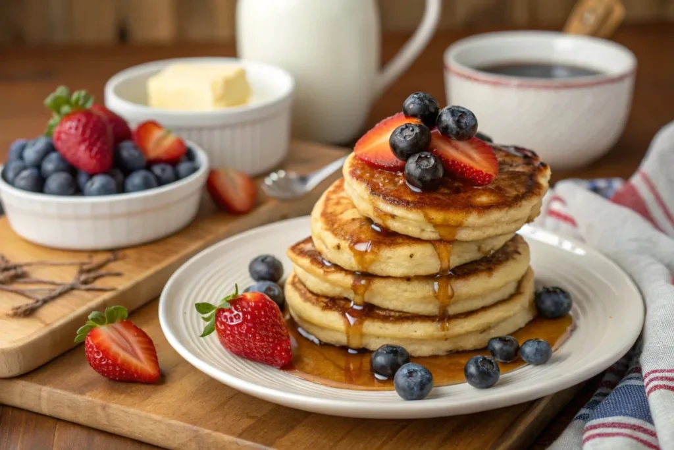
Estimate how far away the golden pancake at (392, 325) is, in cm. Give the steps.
Edge pixels: (290, 316), (535, 311)
Physical size ≈ 11.5 cm
Apparent size = √((535 - 290)² + (316 - 311)²) = 245 px
Focal length ≈ 1840 px
Distance = focal length · physical size / apparent size = 1840 · 11.5 / 245 = 86.4 cm
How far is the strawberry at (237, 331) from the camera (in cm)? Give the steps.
Edge pixels: (194, 305), (290, 338)
Physical size ≈ 4.7 cm
Apparent size = √((290 - 194)² + (338 - 305)²) = 102 px
Distance = focal length · physical size / apparent size = 1840 · 4.7 / 102 = 84.8 cm
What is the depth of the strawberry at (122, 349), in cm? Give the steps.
Edge pixels: (75, 342), (153, 342)
Physical size ≈ 3.6 cm
Apparent size = 153 - 75 = 78 px
Distance = focal length · physical size / apparent size = 1840 · 3.6 / 78 = 84.9 cm
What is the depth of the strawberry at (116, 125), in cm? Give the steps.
Edge pixels: (96, 103), (124, 140)
Physical size ≈ 2.5 cm
Apparent size = √((124 - 96)² + (140 - 103)²) = 46 px
Distance = focal length · physical size / apparent size = 1840 · 2.5 / 46 = 100.0 cm
